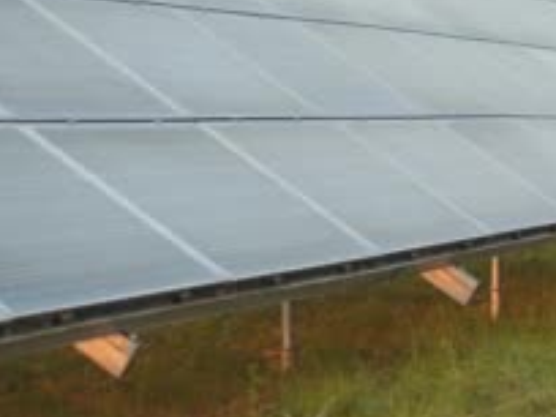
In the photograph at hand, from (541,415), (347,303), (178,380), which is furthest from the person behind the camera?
(347,303)

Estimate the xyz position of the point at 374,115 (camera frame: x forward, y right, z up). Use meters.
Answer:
(9.33, 0.71, 0.69)

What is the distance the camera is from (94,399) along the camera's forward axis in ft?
25.5

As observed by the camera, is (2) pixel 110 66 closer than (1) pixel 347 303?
Yes

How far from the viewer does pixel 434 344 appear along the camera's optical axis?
28.5 feet

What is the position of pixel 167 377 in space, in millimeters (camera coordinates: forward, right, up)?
(8198, -674, -1054)

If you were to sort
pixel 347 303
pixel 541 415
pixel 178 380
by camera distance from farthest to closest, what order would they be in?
pixel 347 303, pixel 178 380, pixel 541 415

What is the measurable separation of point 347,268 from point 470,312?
10.3ft

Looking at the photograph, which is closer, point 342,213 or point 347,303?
point 342,213

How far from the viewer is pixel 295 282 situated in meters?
6.66

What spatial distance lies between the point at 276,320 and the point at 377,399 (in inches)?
118

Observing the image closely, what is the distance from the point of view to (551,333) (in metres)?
8.95

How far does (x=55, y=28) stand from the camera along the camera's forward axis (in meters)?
8.16

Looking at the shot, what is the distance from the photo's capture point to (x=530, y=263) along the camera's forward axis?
12774 mm

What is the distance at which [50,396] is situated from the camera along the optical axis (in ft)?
26.0

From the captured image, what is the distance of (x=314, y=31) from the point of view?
1067cm

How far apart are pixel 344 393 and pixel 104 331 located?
79.2 inches

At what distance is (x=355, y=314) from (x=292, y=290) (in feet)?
11.8

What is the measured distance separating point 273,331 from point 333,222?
2546mm

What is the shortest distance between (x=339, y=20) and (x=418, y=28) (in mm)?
1278

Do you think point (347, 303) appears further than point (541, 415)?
Yes

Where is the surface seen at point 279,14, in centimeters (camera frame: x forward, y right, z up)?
(1065, 1, 163)

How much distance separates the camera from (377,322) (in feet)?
32.1
